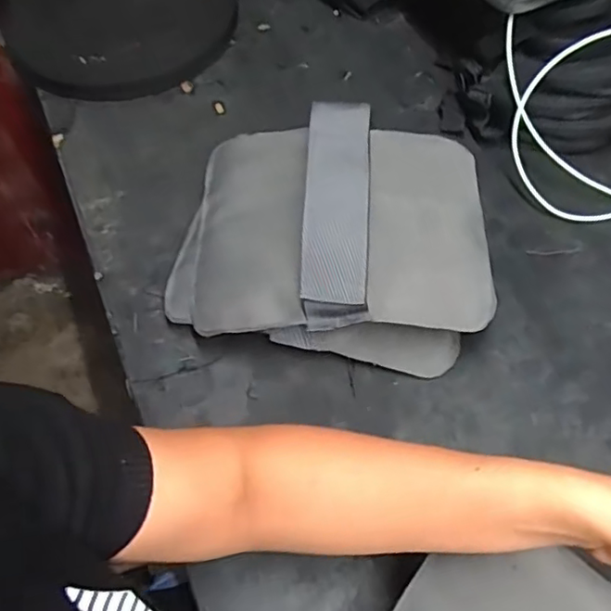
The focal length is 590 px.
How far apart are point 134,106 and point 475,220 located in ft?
1.38

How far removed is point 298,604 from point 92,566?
0.21 meters

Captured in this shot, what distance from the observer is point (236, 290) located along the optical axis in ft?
1.69

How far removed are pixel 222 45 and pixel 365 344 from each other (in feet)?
1.42

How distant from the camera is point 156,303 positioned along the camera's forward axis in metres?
0.55

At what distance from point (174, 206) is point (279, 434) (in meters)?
0.32

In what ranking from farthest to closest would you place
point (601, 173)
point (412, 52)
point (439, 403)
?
1. point (412, 52)
2. point (601, 173)
3. point (439, 403)

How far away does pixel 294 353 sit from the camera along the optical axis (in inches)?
20.07

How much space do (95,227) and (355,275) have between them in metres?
0.28

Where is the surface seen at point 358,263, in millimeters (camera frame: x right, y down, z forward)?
(42, -33, 459)

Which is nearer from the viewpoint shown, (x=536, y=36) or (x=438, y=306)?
(x=438, y=306)

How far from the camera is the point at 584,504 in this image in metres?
0.29

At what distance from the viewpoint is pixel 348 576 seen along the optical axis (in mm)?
437

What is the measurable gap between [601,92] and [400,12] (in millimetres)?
289

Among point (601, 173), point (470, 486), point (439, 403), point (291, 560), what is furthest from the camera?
point (601, 173)

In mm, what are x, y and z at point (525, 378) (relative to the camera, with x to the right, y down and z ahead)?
(191, 64, 505)

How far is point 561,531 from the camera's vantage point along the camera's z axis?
0.989ft

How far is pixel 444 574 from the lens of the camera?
374 mm

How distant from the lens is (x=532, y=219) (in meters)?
0.59

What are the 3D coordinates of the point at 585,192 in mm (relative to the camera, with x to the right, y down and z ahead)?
(295, -119, 601)

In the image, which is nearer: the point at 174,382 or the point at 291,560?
the point at 291,560

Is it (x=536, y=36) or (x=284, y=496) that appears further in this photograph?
(x=536, y=36)

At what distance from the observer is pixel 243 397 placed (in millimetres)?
506
